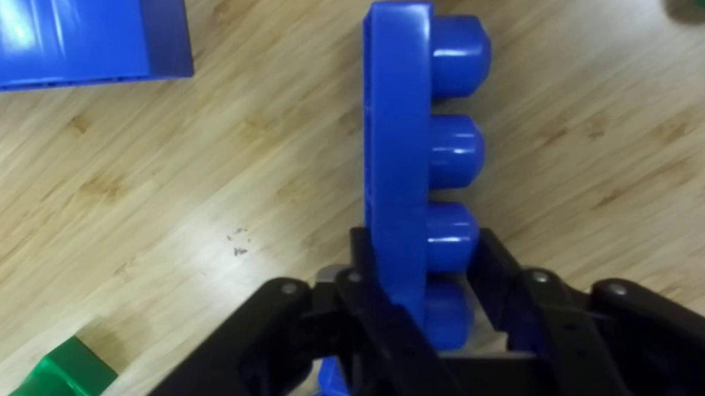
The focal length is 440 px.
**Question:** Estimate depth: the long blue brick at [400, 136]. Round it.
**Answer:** 14 centimeters

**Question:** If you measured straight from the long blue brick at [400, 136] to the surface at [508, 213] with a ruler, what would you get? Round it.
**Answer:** 6 centimeters

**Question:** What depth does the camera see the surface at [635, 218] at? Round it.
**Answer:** 16 centimeters

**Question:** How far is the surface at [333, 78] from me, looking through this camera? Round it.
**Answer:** 16 centimeters

